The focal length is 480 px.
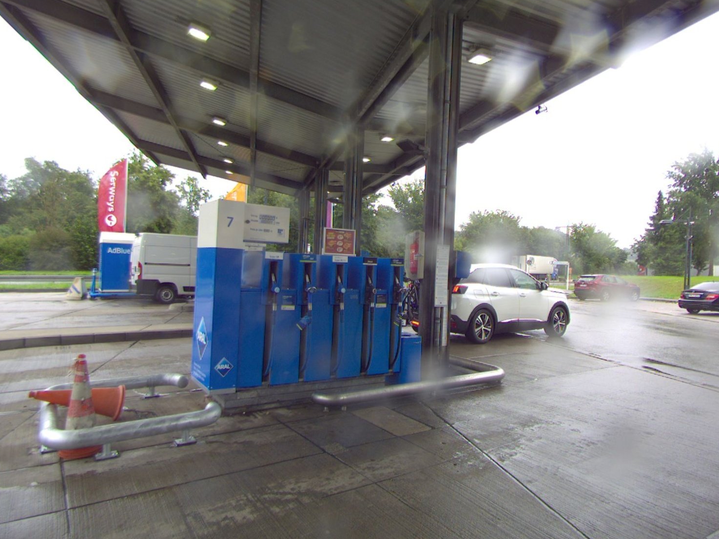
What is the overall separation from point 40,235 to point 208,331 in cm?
4068

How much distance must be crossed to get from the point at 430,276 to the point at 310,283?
1801 millimetres

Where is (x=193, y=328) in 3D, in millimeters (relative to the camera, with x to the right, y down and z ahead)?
(-1671, 569, 4810)

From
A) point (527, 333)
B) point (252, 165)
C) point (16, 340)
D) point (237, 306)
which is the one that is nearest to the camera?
point (237, 306)

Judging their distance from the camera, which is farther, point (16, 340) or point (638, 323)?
point (638, 323)

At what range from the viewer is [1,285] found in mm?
21040

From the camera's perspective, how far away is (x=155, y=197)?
40.8 meters

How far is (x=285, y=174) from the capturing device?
2273cm

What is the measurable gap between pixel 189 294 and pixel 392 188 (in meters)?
61.3

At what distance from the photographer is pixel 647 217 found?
47.0 meters

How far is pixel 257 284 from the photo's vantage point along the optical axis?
15.9ft

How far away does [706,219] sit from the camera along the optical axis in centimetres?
4847

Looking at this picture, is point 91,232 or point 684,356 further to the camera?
point 91,232

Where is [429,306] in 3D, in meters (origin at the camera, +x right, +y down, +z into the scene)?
(0.94, 0.48, 6.47)

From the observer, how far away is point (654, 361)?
25.8ft

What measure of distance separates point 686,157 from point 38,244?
60243 mm

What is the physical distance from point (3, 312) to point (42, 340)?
578 cm

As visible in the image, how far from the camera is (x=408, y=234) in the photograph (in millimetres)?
6433

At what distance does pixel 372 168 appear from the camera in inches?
758

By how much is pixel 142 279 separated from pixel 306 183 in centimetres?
930

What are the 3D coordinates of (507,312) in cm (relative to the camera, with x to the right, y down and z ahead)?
(309, 85, 1007)

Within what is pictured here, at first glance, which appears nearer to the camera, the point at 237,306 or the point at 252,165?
the point at 237,306

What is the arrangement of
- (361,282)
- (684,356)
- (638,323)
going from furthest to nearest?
(638,323) → (684,356) → (361,282)
